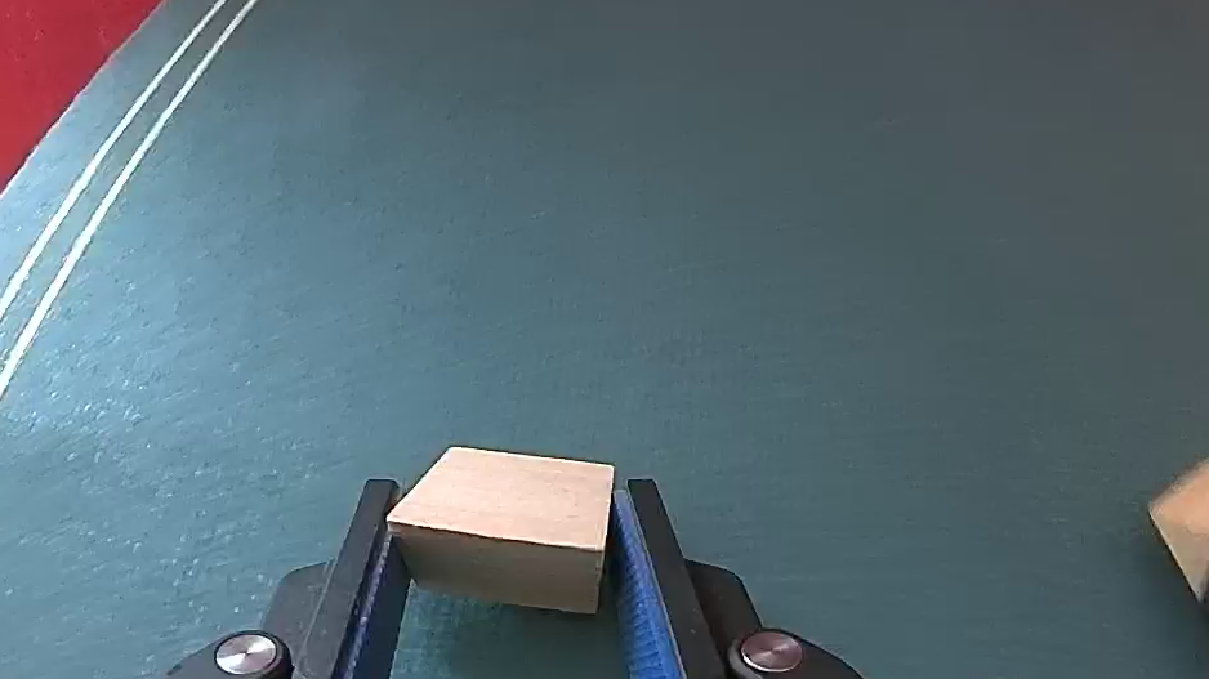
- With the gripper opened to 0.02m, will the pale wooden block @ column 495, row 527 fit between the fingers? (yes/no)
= no
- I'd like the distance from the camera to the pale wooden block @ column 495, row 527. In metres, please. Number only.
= 0.106
